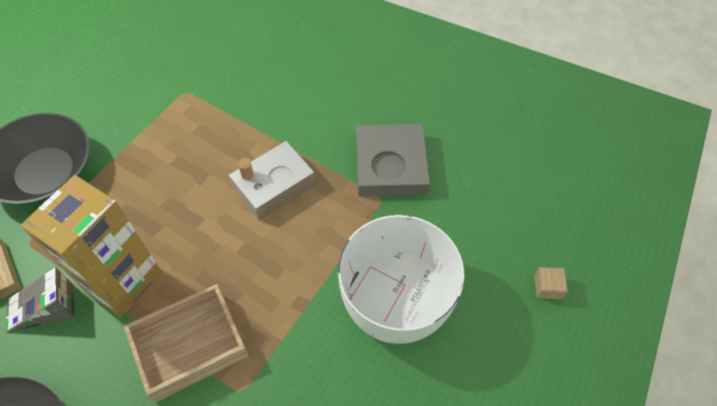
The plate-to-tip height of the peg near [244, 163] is 3 centimeters.
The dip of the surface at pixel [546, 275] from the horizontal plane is 0 deg.
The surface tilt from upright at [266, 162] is 90 deg.
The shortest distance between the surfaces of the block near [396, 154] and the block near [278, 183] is 6 centimeters.
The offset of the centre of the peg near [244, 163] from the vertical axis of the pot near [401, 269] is 24 centimeters.
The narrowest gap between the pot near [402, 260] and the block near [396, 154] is 8 centimeters.
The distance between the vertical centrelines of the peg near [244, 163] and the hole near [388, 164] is 18 centimeters.
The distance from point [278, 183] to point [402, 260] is 19 centimeters.
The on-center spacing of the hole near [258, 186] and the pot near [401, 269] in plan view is 22 centimeters.
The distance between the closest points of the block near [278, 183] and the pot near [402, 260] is 12 centimeters.
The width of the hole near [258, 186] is 1 centimeter.
